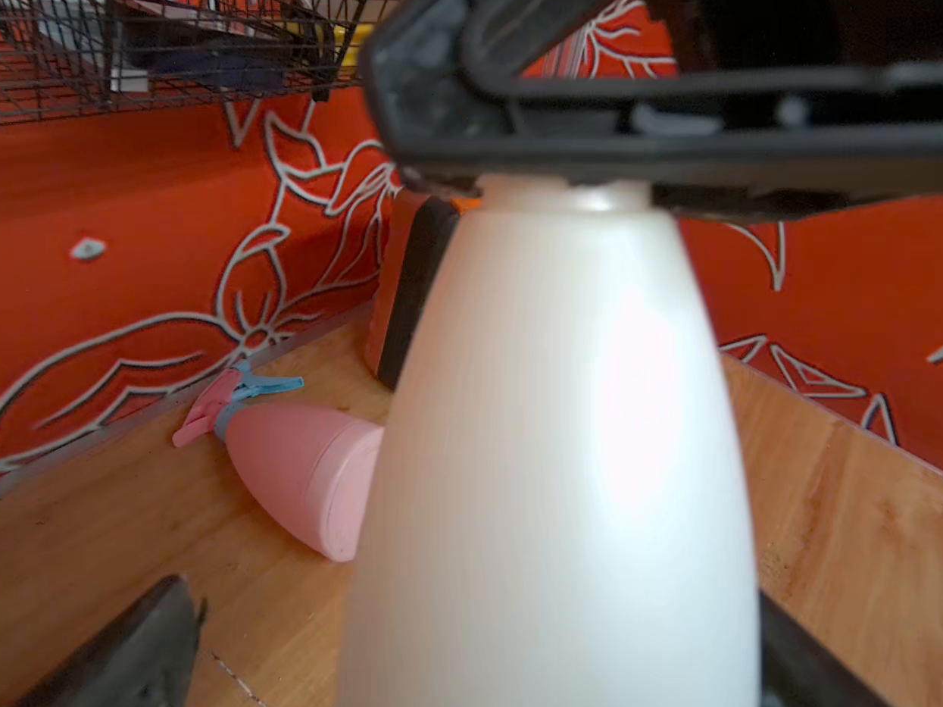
Input: how much further does the gripper need to advance to be level with the pink bottle at (301, 451)
Answer in millimetres.
Output: 186
Input: how far sideways is the pink bottle at (301, 451) from the tool tip
Answer in millimetres. Positive means right.
Output: -99
